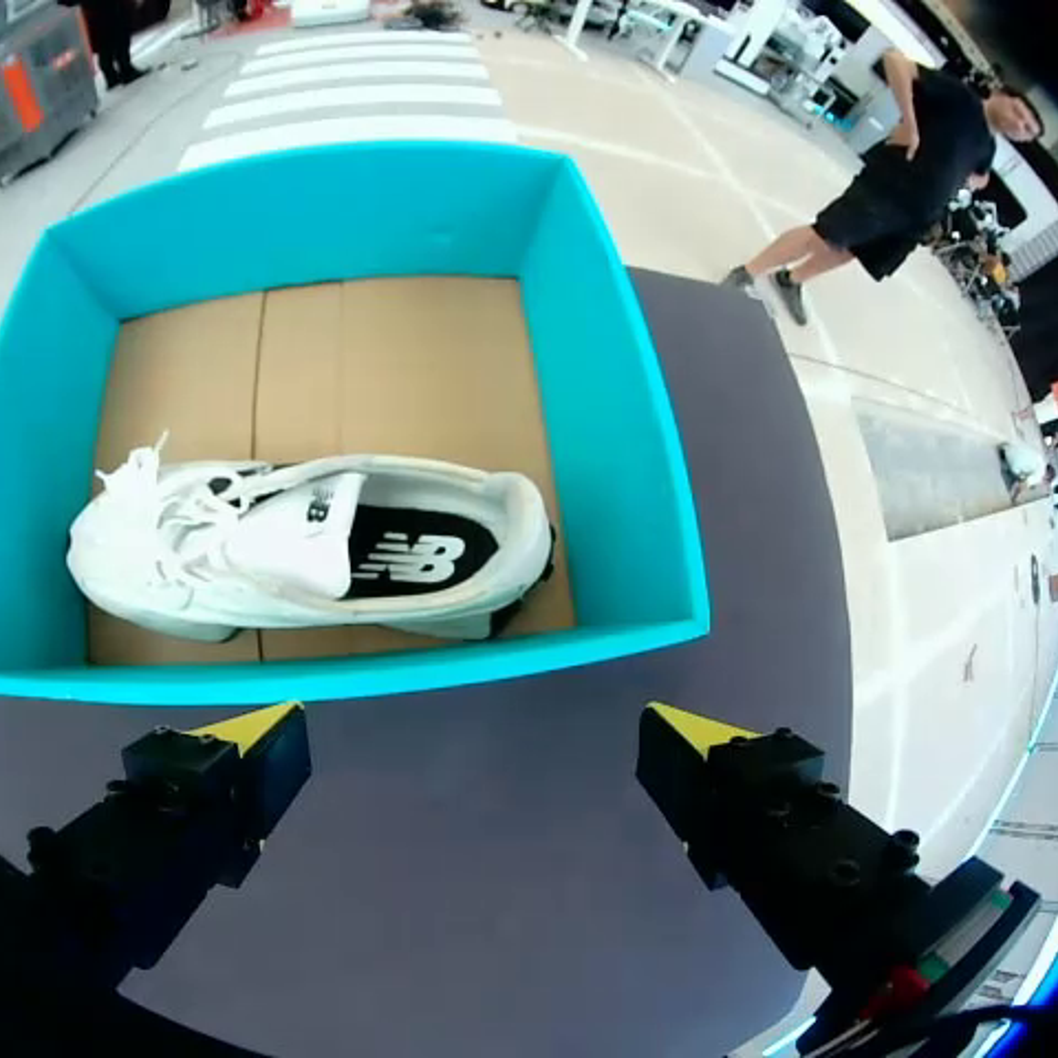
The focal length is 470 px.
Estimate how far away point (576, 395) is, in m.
0.273
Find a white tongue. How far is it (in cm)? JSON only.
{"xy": [292, 541], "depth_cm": 18.6}
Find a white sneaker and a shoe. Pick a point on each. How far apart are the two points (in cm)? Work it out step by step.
White sneaker: pixel (417, 545), depth ≈ 25.5 cm
Shoe: pixel (790, 292), depth ≈ 147.4 cm
Difference in the image plane ≈ 178.9 cm
Depth difference = 147.4 − 25.5 = 121.9 cm
Straight-line distance = √(difference in the image plane² + depth difference²) = √(178.9² + 121.9²) = 216.5 cm
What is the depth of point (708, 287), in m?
0.402
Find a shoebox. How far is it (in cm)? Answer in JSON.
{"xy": [272, 307], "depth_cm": 30.7}
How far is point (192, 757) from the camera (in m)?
0.067
